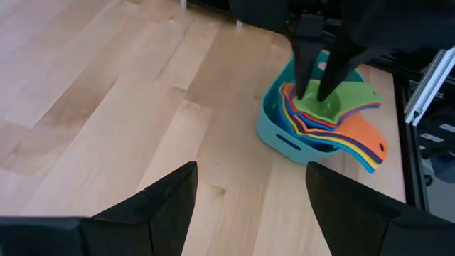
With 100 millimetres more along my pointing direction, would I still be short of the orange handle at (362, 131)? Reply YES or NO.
YES

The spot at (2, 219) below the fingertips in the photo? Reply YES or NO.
YES.

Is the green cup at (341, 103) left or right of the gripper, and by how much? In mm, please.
About 118 millimetres right.

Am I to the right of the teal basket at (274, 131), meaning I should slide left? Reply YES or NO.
NO

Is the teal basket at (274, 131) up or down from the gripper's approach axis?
In the gripper's frame, the vertical direction toward the teal basket at (274, 131) is down.

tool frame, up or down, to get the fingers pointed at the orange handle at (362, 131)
In the gripper frame, the vertical direction toward the orange handle at (362, 131) is down.

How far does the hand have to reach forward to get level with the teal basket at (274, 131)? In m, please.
About 0.160 metres, forward only.

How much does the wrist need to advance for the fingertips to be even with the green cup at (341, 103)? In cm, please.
Roughly 16.2 centimetres.

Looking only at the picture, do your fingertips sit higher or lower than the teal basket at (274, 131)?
In the picture, the fingertips appear lower than the teal basket at (274, 131).

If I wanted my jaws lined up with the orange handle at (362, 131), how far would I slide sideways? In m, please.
0.137 metres right to line up with the orange handle at (362, 131).

